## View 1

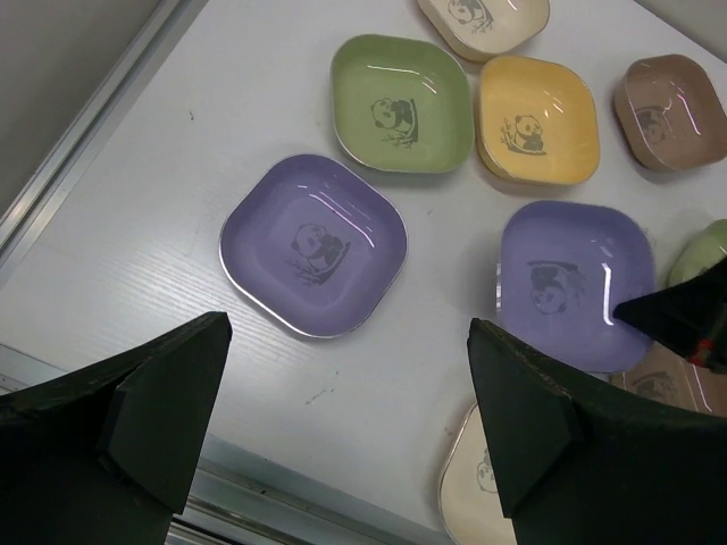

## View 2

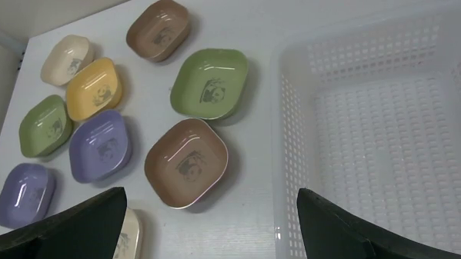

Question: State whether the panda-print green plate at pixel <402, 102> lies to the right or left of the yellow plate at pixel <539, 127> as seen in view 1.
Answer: Left.

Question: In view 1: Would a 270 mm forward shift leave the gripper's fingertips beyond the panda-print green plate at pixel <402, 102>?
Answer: No.

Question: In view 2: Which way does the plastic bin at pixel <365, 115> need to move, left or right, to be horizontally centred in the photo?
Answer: Left.

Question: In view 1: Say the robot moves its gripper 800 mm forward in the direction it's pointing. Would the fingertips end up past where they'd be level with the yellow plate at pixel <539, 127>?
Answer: Yes.

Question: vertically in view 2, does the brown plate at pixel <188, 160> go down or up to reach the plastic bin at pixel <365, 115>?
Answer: Up.

